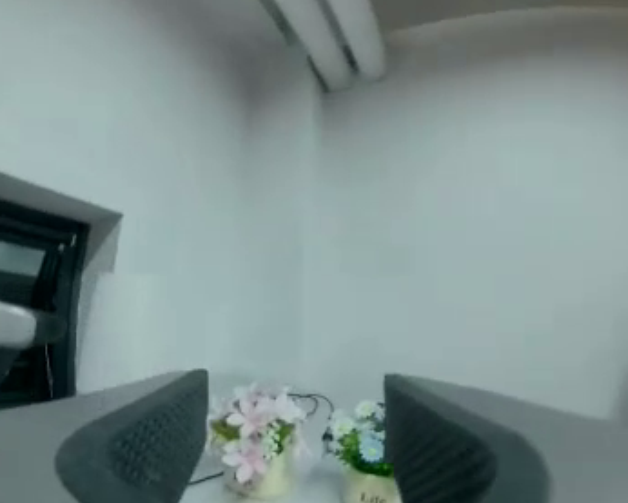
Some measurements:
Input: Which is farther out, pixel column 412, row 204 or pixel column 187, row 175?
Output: pixel column 412, row 204
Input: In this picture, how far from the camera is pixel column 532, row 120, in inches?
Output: roughly 39.1 in
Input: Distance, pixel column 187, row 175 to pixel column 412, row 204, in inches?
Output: roughly 39.0 in
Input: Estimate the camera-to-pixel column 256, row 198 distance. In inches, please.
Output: roughly 51.4 in
